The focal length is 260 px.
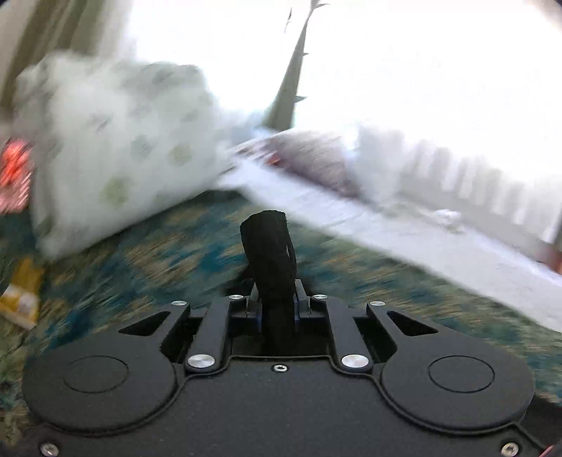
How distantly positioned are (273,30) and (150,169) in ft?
5.498

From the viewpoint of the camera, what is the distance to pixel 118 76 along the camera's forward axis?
0.395 metres

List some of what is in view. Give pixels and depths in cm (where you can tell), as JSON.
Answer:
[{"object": "yellow packet", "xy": [21, 299]}, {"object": "pants", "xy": [268, 246]}, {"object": "floral pillow", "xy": [116, 148], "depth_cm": 31.7}]

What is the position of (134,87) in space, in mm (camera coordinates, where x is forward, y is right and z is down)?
(416, -289, -272)

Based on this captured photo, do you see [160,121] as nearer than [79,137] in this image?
No

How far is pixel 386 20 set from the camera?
50.83 inches

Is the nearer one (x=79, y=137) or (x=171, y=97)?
(x=79, y=137)

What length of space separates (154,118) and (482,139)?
174.4cm

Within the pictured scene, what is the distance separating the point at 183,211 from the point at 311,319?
1.481 feet

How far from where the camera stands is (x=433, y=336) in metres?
0.063

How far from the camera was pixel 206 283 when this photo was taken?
31.4cm

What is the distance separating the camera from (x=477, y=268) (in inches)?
26.00

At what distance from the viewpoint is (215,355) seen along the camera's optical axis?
0.063m

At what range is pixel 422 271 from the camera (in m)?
0.514

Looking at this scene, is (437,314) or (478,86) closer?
(437,314)

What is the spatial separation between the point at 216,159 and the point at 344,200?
0.540m

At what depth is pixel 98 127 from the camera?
288 mm

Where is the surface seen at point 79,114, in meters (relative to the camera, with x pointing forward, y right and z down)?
(0.256, -0.270, -0.149)
